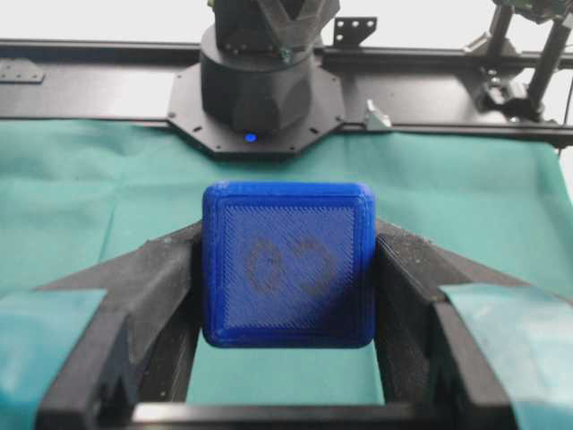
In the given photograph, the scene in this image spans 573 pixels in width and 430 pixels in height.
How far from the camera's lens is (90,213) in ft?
1.811

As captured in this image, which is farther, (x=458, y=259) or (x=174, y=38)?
(x=174, y=38)

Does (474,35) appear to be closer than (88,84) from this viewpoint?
No

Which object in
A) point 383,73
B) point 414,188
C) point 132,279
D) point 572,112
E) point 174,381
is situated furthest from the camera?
point 383,73

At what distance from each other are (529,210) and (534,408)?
1.762 ft

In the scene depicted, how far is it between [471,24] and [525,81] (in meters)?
0.146

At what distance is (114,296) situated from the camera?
0.100 m

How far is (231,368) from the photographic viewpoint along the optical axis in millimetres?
452

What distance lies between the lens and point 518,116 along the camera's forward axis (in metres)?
0.683

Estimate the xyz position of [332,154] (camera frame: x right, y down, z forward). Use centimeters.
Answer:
(6.0, -6.1, 61.7)

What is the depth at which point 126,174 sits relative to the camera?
23.22 inches

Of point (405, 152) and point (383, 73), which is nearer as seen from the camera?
point (405, 152)

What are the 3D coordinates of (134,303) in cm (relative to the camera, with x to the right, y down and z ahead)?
(-2.5, 1.6, 9.9)

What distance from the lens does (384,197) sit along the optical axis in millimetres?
580

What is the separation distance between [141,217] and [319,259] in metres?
0.436

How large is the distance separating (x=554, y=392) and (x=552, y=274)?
0.484 m

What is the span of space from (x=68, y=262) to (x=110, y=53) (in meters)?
0.342

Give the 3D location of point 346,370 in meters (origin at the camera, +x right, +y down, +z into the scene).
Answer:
(0.055, 0.127, 0.454)

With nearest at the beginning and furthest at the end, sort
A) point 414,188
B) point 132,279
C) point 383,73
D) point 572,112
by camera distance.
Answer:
point 132,279, point 414,188, point 572,112, point 383,73

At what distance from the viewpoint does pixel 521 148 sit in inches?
24.79

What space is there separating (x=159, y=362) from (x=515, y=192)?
1.783ft

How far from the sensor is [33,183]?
57.7 cm

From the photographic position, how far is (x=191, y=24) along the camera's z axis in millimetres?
812
